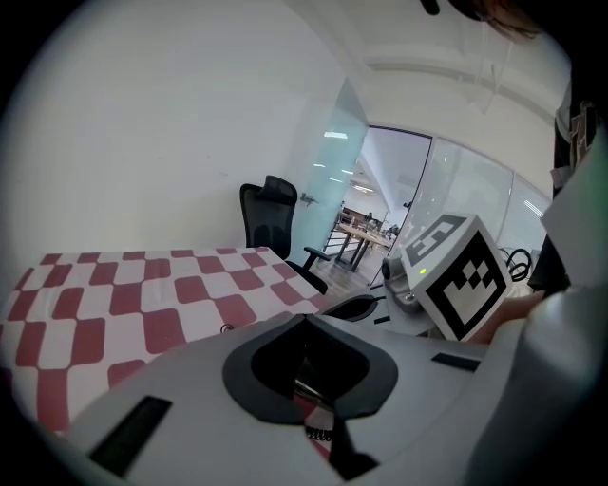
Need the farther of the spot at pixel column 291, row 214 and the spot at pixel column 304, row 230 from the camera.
The spot at pixel column 304, row 230.
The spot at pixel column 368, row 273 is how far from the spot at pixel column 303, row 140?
Estimated: 264cm.
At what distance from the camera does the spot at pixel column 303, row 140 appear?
111cm.
